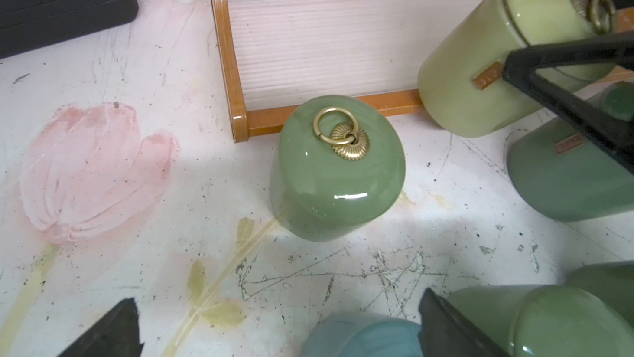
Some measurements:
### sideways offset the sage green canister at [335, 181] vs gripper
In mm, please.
right: 28

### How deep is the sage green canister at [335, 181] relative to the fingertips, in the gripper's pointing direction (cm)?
7

